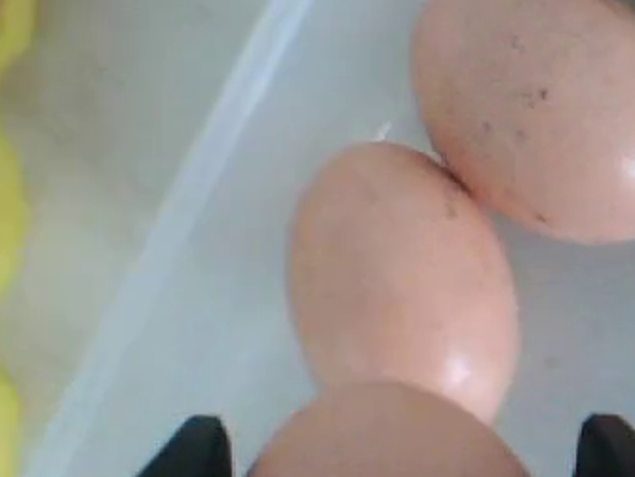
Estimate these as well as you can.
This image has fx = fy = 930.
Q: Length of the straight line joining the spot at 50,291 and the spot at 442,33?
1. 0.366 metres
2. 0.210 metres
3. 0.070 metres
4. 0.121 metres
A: 4
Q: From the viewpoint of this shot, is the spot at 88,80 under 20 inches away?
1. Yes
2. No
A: 1
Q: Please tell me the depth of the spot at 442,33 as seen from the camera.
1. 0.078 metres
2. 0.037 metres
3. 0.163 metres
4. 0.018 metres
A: 3
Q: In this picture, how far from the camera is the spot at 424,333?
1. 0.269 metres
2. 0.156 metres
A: 2
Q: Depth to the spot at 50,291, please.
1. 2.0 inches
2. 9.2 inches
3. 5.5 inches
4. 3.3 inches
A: 2
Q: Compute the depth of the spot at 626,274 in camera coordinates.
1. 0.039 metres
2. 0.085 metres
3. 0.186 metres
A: 3
